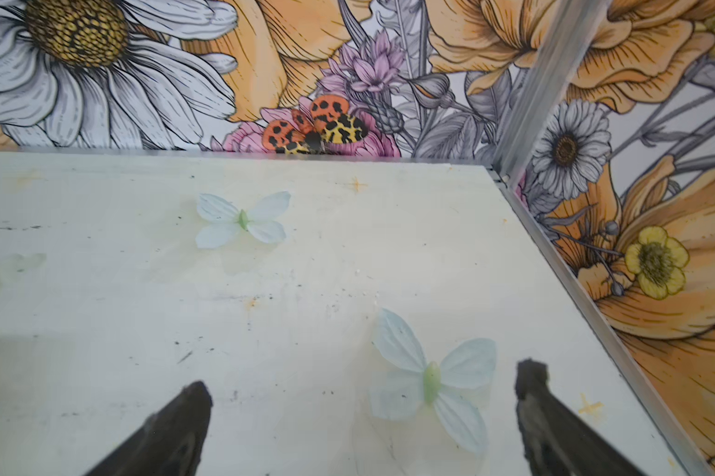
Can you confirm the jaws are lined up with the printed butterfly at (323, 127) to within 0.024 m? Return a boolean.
False
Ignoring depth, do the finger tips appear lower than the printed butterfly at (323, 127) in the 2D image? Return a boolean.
True
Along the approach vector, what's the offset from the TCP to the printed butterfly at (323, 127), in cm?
40.0 cm
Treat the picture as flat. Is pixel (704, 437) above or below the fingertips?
Below
